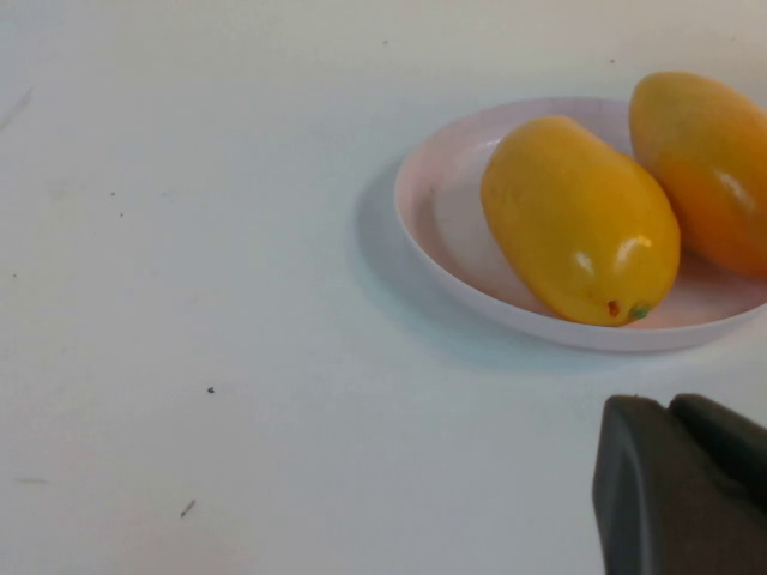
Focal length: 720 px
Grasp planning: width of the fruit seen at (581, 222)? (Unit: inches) 2.4 inches
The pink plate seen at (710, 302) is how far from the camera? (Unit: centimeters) 29.4 centimeters from the camera.
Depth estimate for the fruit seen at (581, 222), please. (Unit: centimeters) Somewhere near 26.5 centimeters.
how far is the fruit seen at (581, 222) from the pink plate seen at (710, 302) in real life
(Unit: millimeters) That's roughly 72 millimeters.
